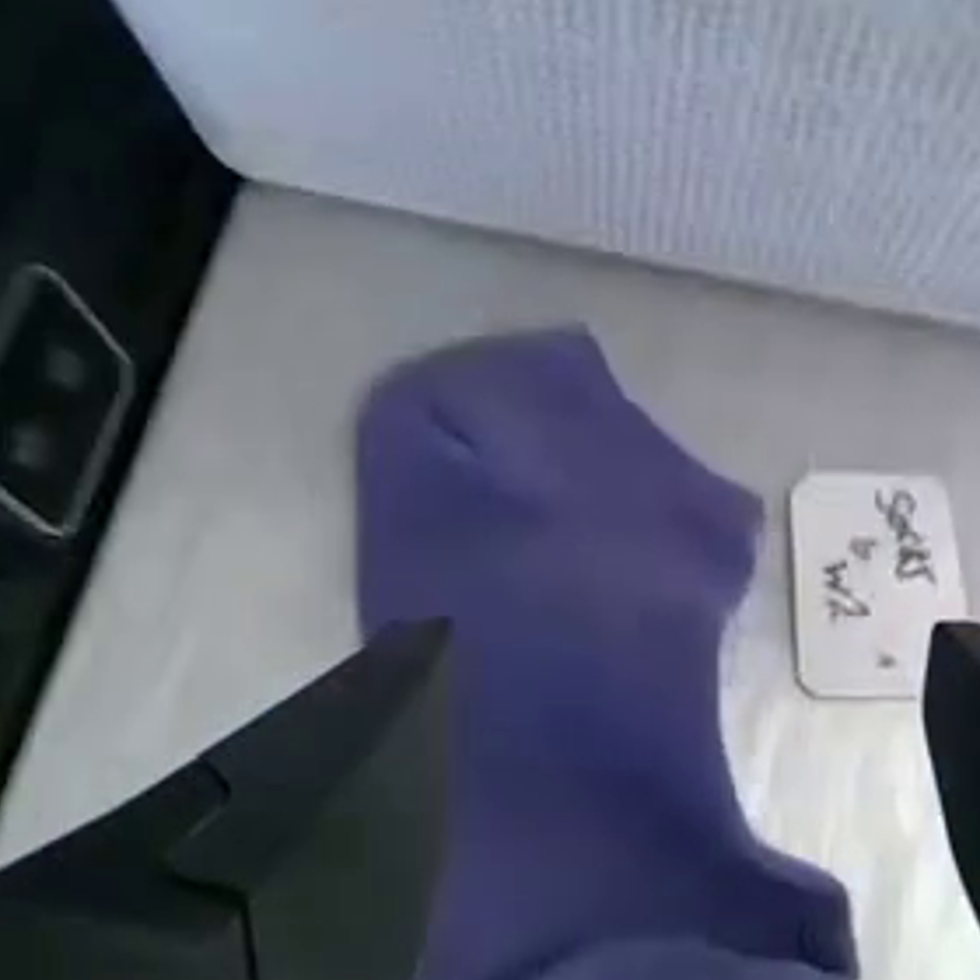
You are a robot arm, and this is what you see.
[request] How far off is the small white label card seen at (873, 582) from the sock seen at (579, 736)?
a. 14.4 cm
b. 7.5 cm
[reply] b
[request] How wide is the small white label card, so I know how far to open the claw?
a. 6.0 cm
b. 3.7 cm
c. 10.0 cm
[reply] b
[request] Along the viewing direction, how far away is the small white label card?
a. 16.8 cm
b. 11.4 cm
c. 24.7 cm
[reply] c
